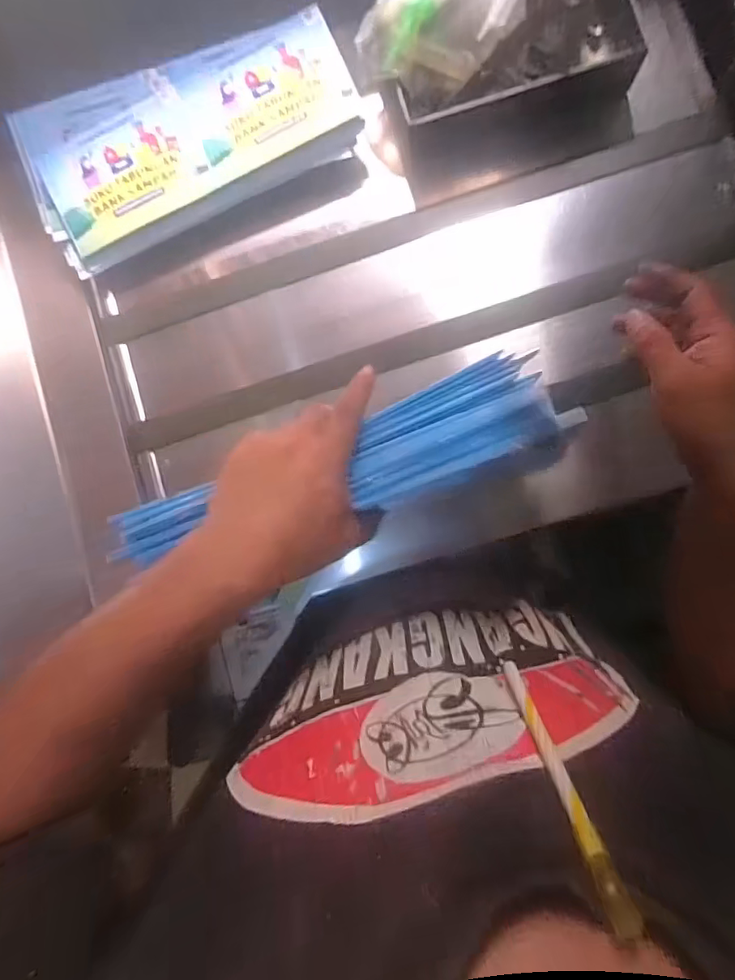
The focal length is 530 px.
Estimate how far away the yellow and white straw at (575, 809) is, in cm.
23.1
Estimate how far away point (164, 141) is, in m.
0.489
